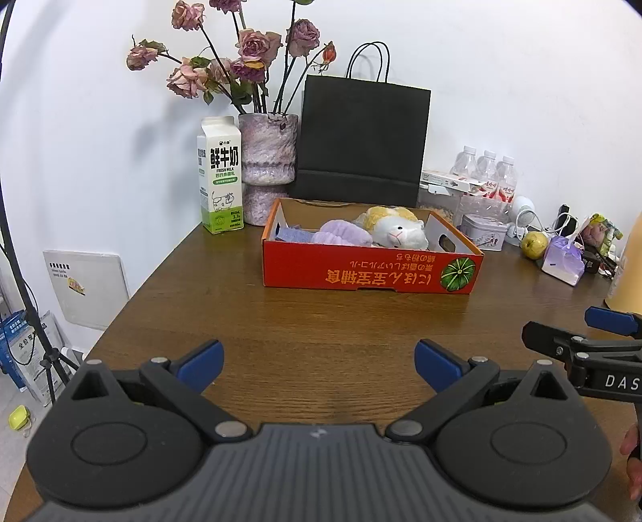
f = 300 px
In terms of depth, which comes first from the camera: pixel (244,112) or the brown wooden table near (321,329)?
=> The brown wooden table near (321,329) is closer.
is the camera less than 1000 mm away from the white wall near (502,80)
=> Yes
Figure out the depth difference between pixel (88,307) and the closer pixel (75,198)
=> Estimated 182 mm.
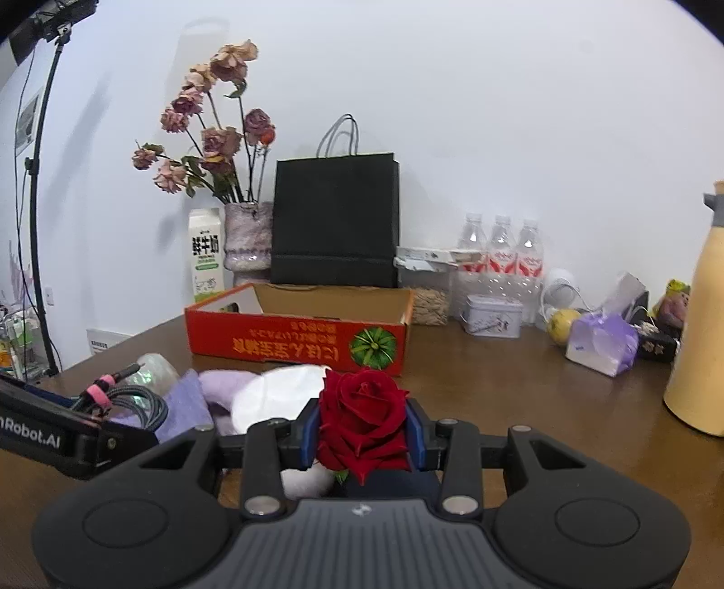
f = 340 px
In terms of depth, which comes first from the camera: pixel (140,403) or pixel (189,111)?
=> Pixel (140,403) is closer.
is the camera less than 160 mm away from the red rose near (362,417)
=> Yes
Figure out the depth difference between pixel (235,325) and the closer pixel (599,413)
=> Estimated 124 mm.
